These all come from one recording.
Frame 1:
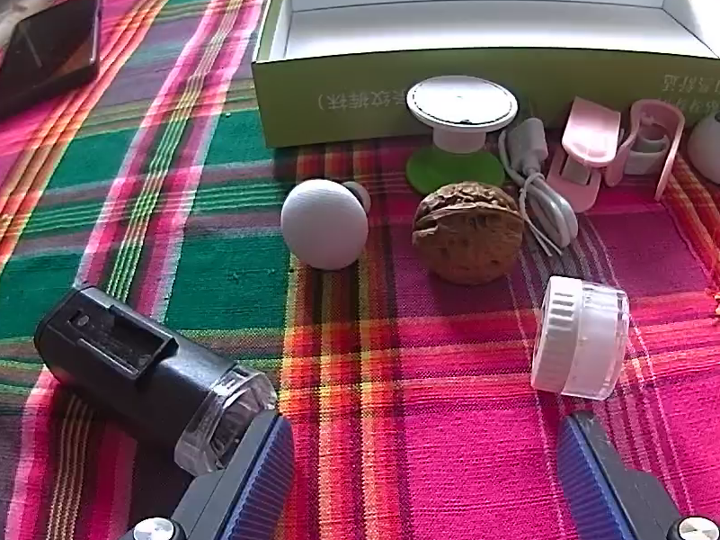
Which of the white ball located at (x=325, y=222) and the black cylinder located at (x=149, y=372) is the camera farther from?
the white ball
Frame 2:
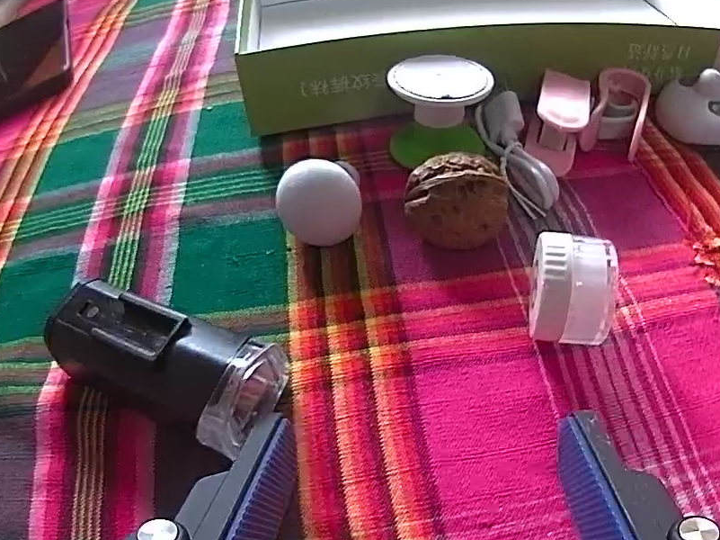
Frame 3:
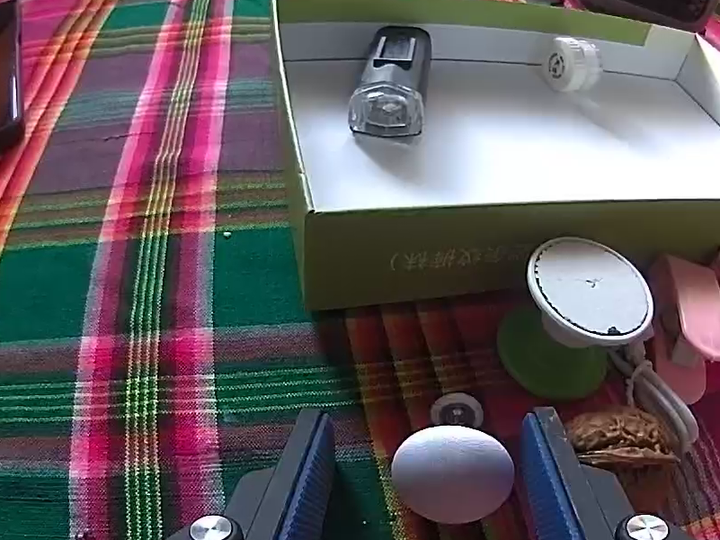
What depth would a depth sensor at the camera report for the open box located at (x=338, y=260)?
13.4 centimetres
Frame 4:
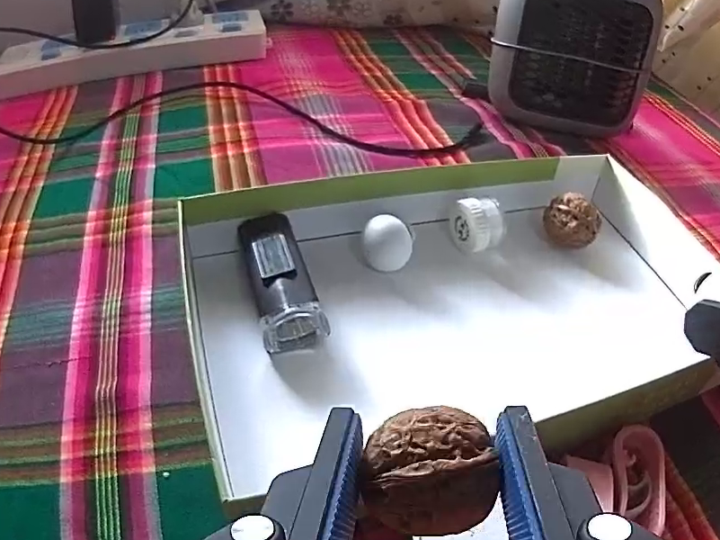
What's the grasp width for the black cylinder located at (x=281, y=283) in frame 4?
2.4 centimetres
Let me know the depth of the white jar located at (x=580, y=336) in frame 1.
11.4 centimetres
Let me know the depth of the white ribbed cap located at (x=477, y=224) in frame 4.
26.0 centimetres
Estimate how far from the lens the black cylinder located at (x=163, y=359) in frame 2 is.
11.5 centimetres
